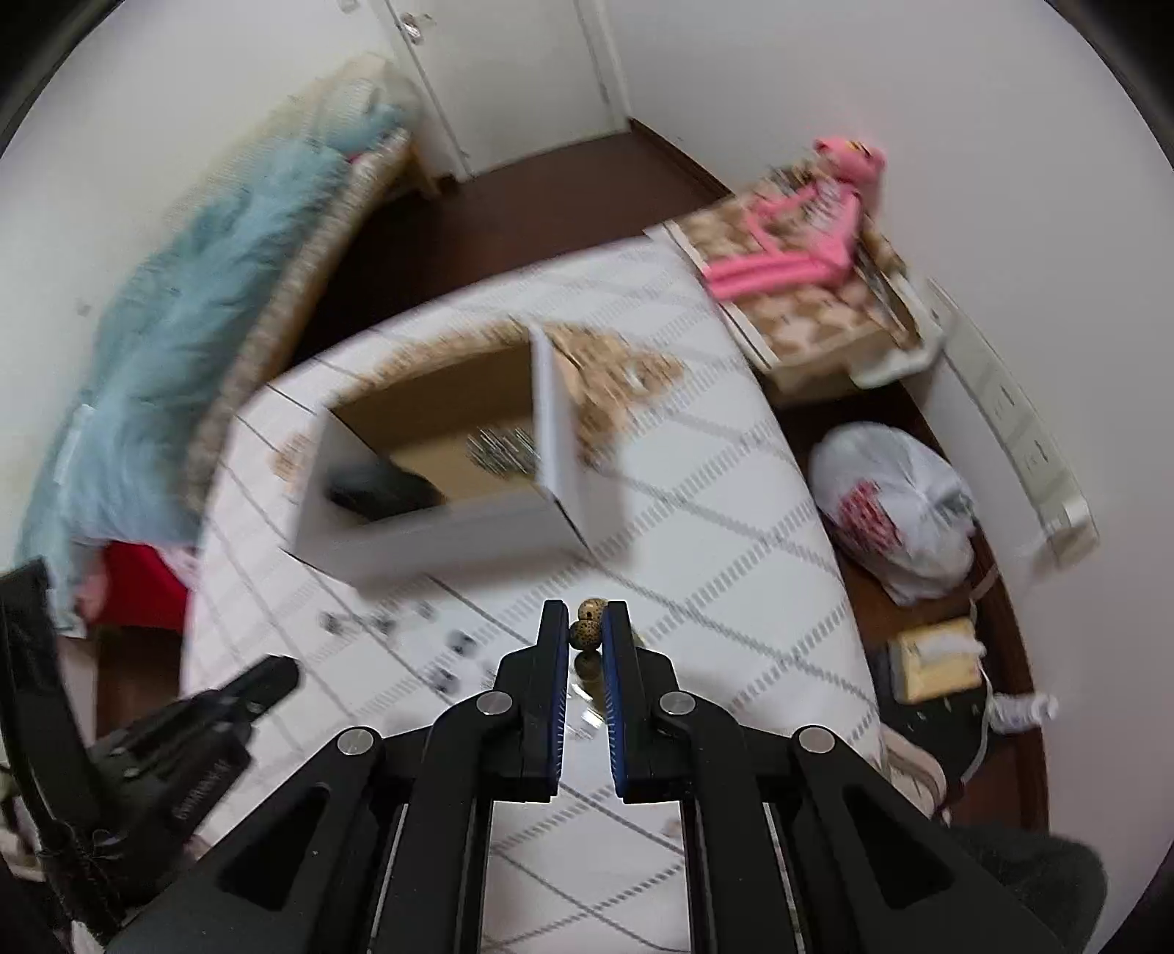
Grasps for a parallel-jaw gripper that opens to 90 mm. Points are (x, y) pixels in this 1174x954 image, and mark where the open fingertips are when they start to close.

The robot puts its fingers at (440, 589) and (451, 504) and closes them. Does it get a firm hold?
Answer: Yes

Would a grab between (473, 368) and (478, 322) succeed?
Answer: No

